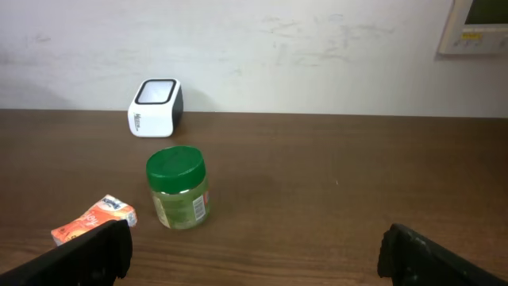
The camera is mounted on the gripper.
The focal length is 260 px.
- Measure the sideways offset of the jar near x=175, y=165 from the jaws.
- 8.6 cm left.
- You're trying to reach the barcode near x=198, y=202. Move left or right?
- Left.
- I want to know how far the jar is from the camera.
- ~28.9 cm.
- Looking at the image, how far left or right of the fingertips is the snack bag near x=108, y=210?
- 17.2 cm left.
- What's the z-distance of the snack bag from the camera?
- ~30.4 cm.
